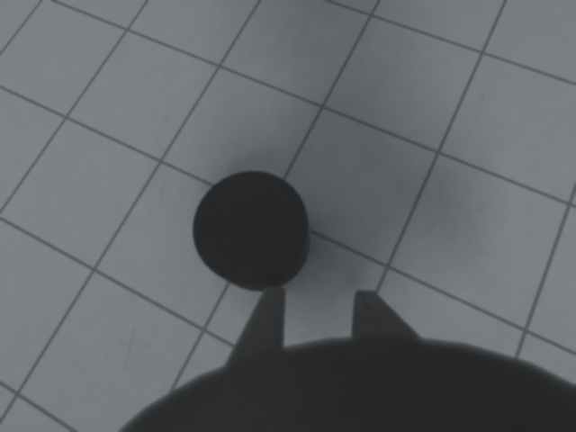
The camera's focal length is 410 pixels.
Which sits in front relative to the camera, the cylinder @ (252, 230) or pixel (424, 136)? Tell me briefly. Going with the cylinder @ (252, 230).
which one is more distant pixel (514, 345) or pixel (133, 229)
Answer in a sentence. Pixel (133, 229), it's more distant.
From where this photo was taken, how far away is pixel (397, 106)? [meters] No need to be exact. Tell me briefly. Estimated at 0.16 m.
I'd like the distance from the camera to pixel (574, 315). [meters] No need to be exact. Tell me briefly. 0.13 m from the camera.
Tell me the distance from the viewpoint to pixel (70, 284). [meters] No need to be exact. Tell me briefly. Approximately 0.15 m.
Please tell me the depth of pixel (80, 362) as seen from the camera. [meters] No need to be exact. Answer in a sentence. It's 0.14 m away.
